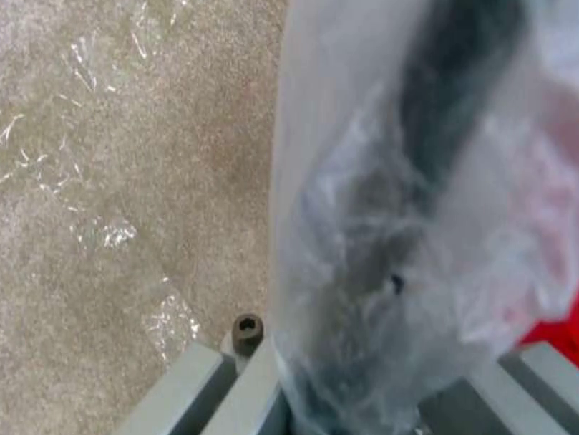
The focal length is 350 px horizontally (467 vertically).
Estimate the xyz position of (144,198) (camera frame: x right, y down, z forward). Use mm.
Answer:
(-125, -12, 306)

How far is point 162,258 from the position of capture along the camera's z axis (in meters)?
0.308

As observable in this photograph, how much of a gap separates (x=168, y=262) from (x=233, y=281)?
5.8cm

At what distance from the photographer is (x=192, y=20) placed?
0.301 m

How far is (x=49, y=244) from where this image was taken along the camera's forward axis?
304 mm

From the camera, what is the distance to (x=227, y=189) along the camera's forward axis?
30.8 cm

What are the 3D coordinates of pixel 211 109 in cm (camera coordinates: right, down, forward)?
(-6.7, -7.0, 30.4)

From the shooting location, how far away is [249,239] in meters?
0.310

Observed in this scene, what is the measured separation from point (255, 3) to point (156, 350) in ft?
0.801

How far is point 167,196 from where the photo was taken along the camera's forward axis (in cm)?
30.6

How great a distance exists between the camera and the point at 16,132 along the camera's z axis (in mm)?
299

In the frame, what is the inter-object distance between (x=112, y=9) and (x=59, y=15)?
0.044 meters

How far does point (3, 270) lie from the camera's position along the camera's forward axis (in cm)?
30.3

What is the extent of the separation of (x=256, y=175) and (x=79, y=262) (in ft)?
0.535

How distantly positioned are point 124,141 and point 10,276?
0.131 metres

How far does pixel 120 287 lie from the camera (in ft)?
1.010

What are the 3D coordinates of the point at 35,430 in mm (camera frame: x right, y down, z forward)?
(-223, 140, 309)

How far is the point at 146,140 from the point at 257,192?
0.331 ft
